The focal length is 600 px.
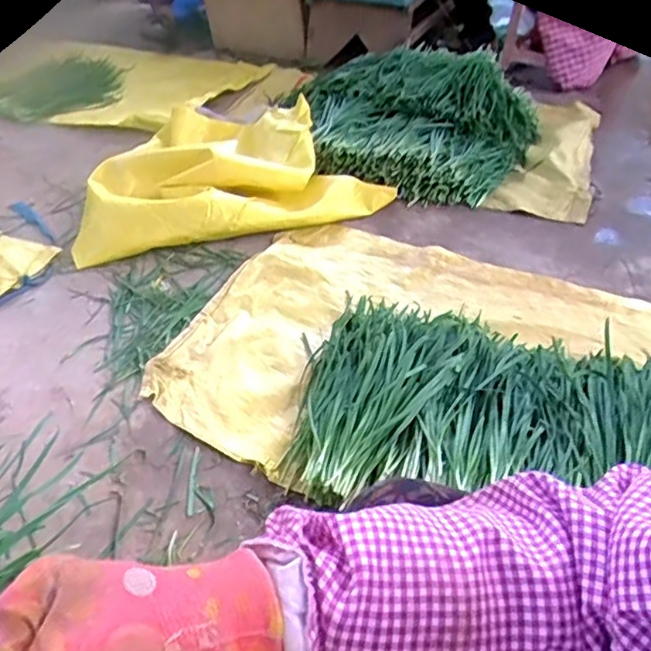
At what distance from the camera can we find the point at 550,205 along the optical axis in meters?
1.304

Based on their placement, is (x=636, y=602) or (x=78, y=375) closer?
(x=636, y=602)

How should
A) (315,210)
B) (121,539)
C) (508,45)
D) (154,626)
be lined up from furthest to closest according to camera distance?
(508,45), (315,210), (121,539), (154,626)

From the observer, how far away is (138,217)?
3.860 ft

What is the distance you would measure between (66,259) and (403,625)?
44.04 inches

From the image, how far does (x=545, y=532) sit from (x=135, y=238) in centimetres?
103.6

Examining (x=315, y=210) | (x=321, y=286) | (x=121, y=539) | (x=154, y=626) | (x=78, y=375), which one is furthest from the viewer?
(x=315, y=210)

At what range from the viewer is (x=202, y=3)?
1907mm

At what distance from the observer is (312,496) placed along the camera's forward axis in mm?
785

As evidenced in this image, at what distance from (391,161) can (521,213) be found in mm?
309

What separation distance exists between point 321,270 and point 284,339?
0.598 ft

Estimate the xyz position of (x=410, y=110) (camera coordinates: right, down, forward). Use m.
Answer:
(0.190, -0.483, 1.341)

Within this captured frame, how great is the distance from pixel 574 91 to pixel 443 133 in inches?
16.39

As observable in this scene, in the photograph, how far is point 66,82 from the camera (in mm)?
1778

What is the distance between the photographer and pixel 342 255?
1.181 meters

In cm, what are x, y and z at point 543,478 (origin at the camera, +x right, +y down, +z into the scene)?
(12.6, 8.8, 34.4)

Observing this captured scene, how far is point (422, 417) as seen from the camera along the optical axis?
803 millimetres

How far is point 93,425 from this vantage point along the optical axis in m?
0.913

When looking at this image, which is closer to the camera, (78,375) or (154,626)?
(154,626)

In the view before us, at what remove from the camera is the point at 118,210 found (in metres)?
1.181

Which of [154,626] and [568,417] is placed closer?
[154,626]

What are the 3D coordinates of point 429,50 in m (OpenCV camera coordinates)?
(0.256, -0.676, 1.469)

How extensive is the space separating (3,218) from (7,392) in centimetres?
53.4
